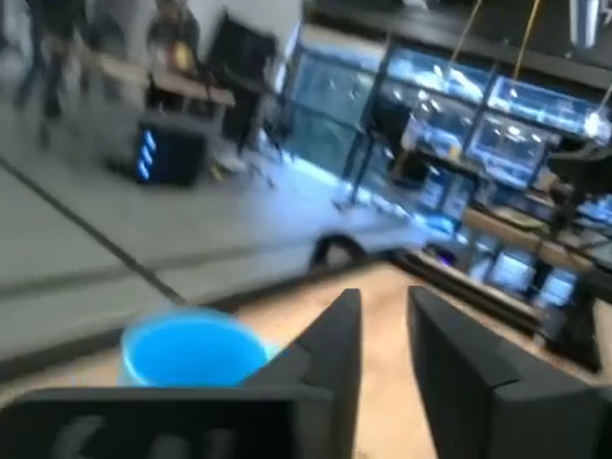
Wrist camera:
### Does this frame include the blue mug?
yes

